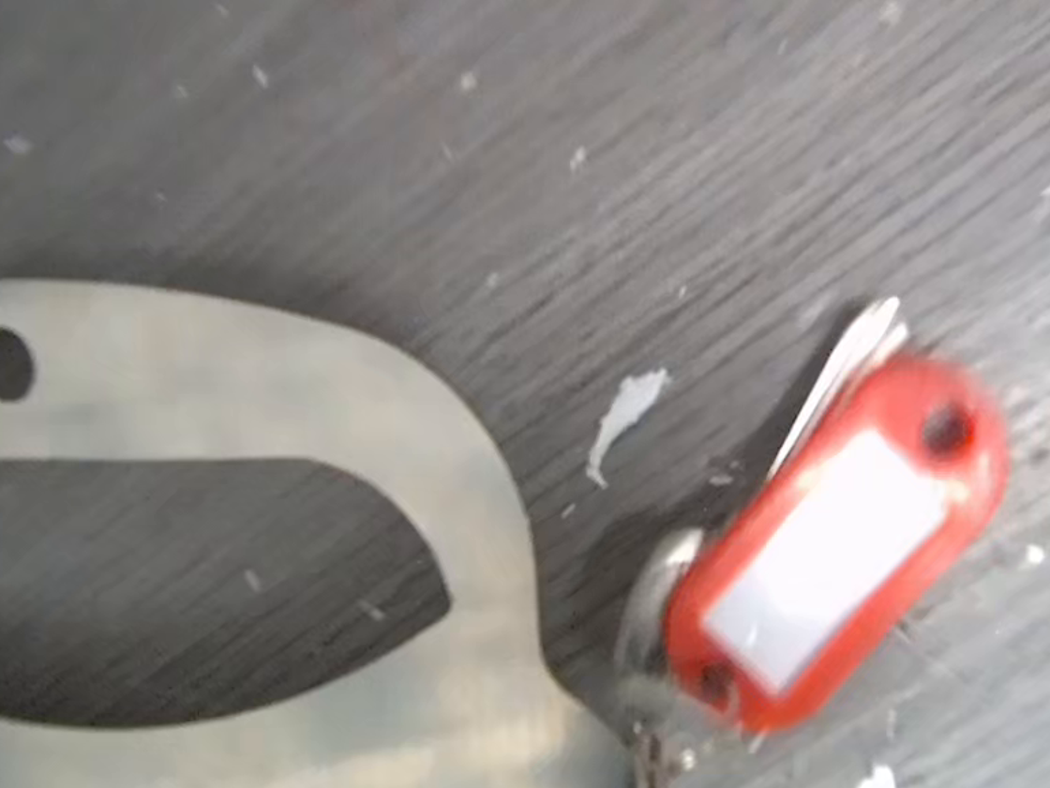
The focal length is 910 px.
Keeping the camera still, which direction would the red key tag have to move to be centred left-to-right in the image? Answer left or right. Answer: Left
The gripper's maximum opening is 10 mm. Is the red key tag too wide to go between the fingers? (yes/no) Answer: Yes
